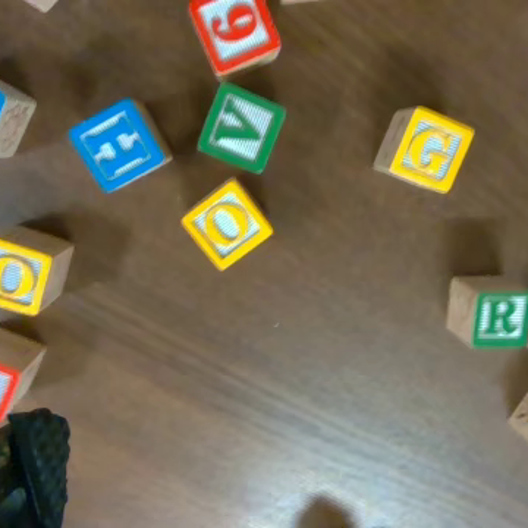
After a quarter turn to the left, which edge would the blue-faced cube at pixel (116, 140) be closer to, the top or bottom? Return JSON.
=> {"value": "bottom"}
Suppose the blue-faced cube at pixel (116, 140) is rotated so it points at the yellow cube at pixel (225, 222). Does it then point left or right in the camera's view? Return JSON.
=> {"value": "right"}
